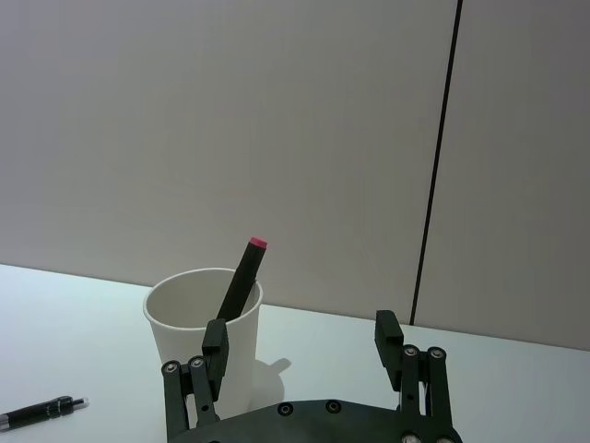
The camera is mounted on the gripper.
Of the spot at pixel (144, 294) and the spot at pixel (544, 287), the one farther from the camera is the spot at pixel (144, 294).
Of the spot at pixel (384, 81) and the spot at pixel (425, 346), the one farther from the camera is the spot at pixel (425, 346).
Going straight from the spot at pixel (544, 287) to the spot at pixel (384, 81) covers 27.7 centimetres.
Measured point to point, the spot at pixel (408, 161) and the spot at pixel (144, 294) are 37.2 centimetres apart.
The estimated depth of the spot at pixel (323, 89) from the camera is 36.5 centimetres.
The spot at pixel (549, 257) has a depth from the camera of 37.3 centimetres.
